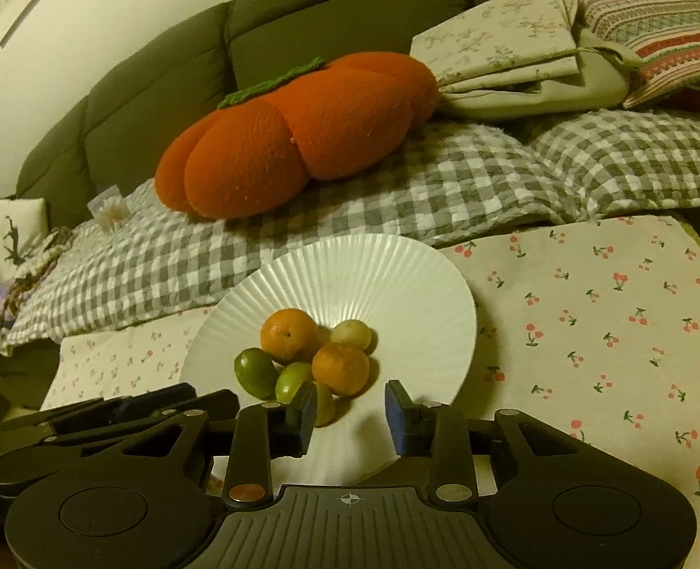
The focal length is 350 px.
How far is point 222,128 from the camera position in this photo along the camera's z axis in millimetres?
319

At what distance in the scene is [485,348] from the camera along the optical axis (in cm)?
22.1

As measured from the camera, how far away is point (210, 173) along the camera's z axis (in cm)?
30.7

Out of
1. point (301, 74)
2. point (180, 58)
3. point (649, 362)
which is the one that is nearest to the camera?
point (649, 362)

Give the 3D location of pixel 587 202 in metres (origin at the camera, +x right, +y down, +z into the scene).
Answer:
(0.224, -0.081, 0.274)

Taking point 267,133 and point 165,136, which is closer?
point 267,133

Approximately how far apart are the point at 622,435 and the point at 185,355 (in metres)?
0.356

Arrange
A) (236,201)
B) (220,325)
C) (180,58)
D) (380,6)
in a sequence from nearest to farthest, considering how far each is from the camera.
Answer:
1. (220,325)
2. (236,201)
3. (380,6)
4. (180,58)

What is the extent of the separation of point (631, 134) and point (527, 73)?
0.489 ft

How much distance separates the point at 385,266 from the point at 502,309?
3.69 inches

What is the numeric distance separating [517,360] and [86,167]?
49.33 inches

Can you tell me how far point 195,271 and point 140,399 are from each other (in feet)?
0.674

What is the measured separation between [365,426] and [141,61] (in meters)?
1.111

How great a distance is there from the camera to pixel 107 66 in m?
0.835

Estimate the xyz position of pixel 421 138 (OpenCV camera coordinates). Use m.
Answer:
(0.084, -0.172, 0.386)

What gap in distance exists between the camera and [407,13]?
577 mm

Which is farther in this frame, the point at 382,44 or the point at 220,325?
the point at 382,44

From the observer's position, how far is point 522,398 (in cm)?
18.5

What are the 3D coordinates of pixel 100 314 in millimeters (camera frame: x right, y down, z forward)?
(-345, 37, 400)

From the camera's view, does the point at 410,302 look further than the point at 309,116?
No

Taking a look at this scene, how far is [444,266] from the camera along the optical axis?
0.233m

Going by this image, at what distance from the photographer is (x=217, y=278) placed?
350mm

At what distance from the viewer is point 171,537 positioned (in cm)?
3.9
